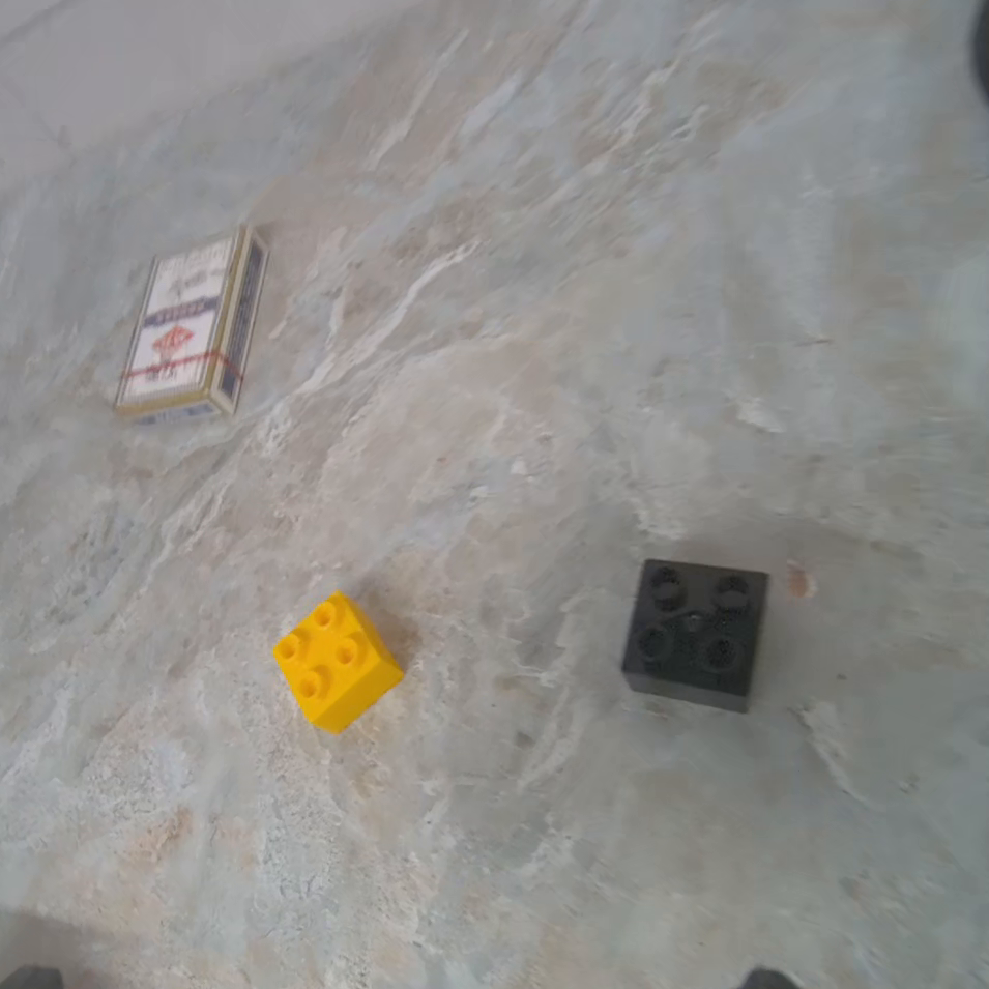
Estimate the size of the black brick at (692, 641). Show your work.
True size ≈ 3.5 cm
Edge pixels: (682, 698), (706, 565)
Apparent size = sqrt((706 - 682)^2 + (698 - 565)^2) = 135 px
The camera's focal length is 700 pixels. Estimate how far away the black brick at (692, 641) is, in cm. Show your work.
Depth = focal length * true size / apparent size = 700 * 3.5 / 135 = 18.1 cm
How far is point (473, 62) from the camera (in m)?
0.34
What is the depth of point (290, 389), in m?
0.32
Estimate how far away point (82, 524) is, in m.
0.36
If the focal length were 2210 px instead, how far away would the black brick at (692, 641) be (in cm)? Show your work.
Depth = focal length * true size / apparent size = 2210 * 3.5 / 135 = 57.3 cm
